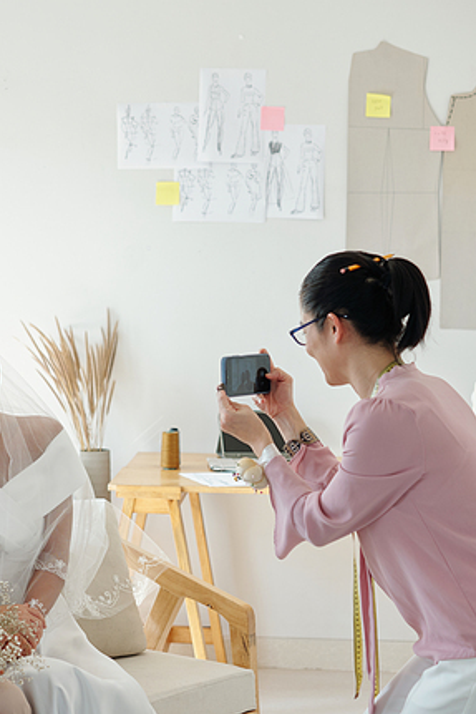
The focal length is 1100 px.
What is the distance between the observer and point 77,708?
2.32 meters

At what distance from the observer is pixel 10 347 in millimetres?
4617

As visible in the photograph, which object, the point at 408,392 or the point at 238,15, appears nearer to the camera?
the point at 408,392

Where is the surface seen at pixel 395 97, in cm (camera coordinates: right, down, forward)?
(63, -104, 451)

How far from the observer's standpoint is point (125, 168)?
4545 millimetres

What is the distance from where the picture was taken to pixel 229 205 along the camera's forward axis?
454 centimetres

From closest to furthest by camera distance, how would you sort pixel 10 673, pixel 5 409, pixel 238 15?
pixel 10 673, pixel 5 409, pixel 238 15

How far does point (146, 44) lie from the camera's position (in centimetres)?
454

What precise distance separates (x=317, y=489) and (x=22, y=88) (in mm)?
2861

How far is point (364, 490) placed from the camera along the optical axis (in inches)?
77.4

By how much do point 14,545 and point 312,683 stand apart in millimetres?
2112

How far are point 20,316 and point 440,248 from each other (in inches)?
68.9

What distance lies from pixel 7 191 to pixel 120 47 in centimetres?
75

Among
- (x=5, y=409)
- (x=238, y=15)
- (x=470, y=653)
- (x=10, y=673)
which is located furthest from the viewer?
(x=238, y=15)

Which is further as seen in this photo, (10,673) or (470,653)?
(10,673)

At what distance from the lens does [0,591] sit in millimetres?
2418

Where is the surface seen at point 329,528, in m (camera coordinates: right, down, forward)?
(0.17, 0.32, 2.02)

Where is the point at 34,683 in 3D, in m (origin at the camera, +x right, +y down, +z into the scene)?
(-0.44, 0.71, 2.34)

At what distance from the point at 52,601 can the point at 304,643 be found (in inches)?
83.9

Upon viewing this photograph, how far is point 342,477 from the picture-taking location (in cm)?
200

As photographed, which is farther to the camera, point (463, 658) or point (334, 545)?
point (334, 545)

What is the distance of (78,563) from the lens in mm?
2788

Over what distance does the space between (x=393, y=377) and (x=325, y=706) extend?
2343mm
